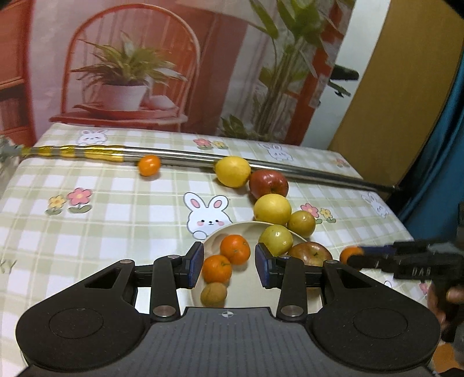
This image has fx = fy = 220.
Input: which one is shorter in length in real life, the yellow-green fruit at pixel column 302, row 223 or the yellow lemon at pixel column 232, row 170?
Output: The yellow-green fruit
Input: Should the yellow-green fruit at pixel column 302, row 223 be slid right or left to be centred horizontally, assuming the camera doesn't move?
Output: Left
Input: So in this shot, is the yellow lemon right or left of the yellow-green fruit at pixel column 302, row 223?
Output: Left
